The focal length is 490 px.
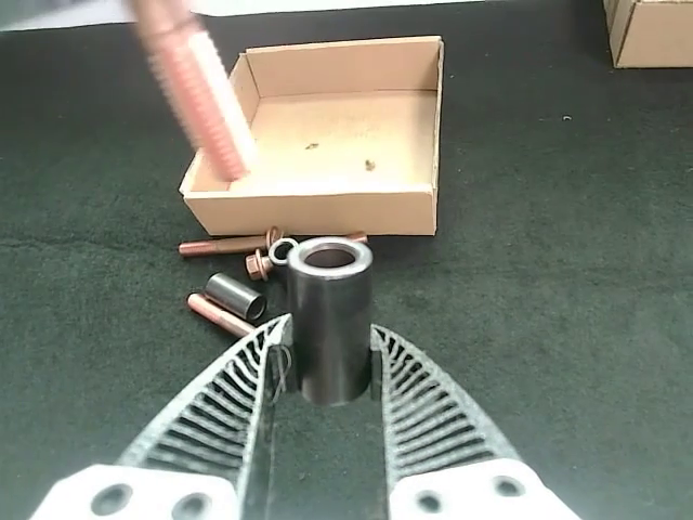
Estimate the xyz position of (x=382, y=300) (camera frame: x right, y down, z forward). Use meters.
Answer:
(0.015, 0.023, 0.283)

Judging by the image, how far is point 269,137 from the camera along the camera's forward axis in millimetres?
383

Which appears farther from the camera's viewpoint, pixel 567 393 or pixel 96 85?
pixel 96 85

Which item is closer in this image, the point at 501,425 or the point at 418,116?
the point at 501,425

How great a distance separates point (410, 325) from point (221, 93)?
20.1 cm

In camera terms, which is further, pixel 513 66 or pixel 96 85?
pixel 96 85

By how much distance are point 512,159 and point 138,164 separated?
286mm

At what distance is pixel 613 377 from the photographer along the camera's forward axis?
0.24m

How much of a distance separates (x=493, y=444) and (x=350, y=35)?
0.44 metres

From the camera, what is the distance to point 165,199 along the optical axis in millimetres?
361

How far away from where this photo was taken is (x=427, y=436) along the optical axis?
91 mm

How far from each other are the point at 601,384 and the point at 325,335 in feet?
0.59

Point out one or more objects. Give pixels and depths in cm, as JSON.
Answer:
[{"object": "dark sleeve", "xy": [327, 285], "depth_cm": 11.0}]

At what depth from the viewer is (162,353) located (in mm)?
284

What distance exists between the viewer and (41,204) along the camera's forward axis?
378mm

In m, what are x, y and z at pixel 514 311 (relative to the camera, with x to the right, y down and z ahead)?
(0.086, 0.028, 0.267)

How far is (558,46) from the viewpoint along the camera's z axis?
15.65 inches

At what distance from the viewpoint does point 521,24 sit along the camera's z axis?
1.382ft
